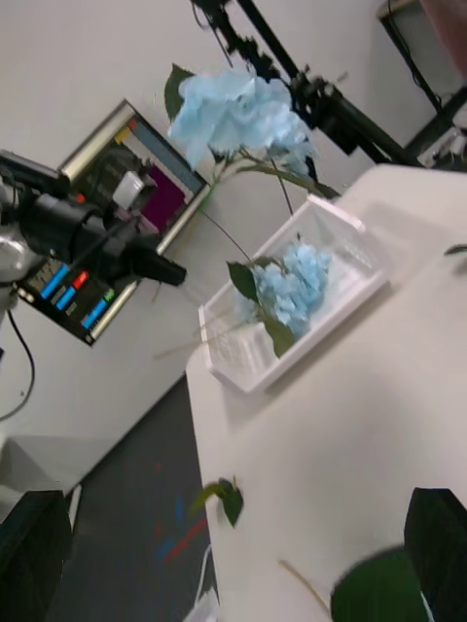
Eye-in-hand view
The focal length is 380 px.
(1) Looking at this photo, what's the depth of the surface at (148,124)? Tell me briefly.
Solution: The surface at (148,124) sits 199.2 cm from the camera.
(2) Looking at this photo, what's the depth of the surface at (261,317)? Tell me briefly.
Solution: The surface at (261,317) sits 75.5 cm from the camera.
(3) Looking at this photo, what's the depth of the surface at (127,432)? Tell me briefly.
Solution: The surface at (127,432) sits 292.4 cm from the camera.
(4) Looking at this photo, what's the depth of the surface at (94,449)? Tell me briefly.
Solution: The surface at (94,449) sits 291.2 cm from the camera.
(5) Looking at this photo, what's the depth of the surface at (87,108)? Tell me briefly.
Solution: The surface at (87,108) sits 200.4 cm from the camera.
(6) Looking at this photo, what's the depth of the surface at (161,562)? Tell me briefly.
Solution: The surface at (161,562) sits 177.9 cm from the camera.
